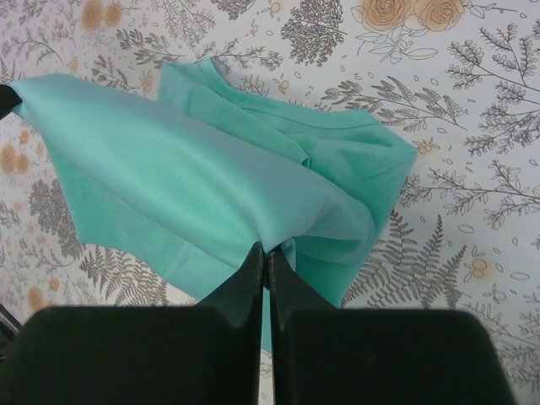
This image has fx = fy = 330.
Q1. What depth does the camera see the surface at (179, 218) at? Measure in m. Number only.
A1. 0.163

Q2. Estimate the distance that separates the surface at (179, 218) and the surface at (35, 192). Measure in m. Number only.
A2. 0.431

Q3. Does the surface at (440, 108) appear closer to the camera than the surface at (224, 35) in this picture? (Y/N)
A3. Y

